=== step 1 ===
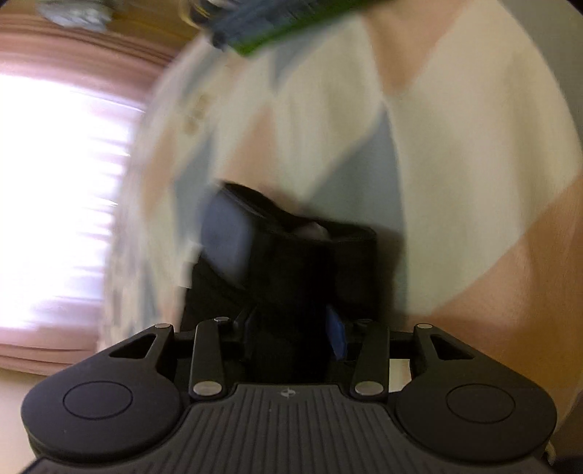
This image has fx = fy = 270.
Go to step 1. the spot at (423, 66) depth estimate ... 5 inches.
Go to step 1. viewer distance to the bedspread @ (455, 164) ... 4 inches.
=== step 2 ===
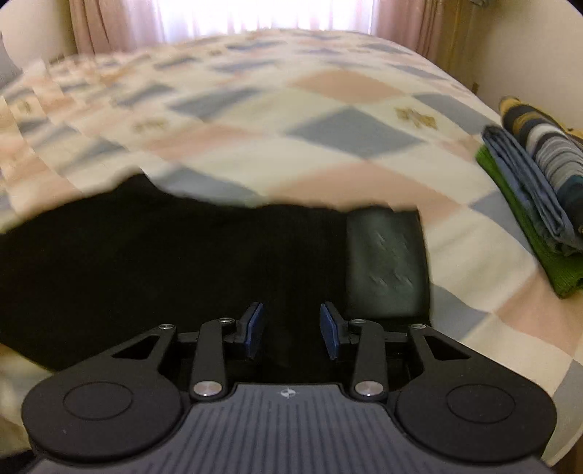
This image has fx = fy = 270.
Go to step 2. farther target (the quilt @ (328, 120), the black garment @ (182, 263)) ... The quilt.
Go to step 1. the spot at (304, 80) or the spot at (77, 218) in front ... The spot at (304, 80).
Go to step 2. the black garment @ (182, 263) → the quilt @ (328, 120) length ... 12 inches.
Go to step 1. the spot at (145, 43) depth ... 47 inches.
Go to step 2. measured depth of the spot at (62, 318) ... 7 inches.
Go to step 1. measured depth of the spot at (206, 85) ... 15 inches.
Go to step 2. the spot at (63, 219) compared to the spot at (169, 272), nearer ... The spot at (169, 272).
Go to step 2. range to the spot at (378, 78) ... 18 inches.
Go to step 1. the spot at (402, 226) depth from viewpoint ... 5 inches.
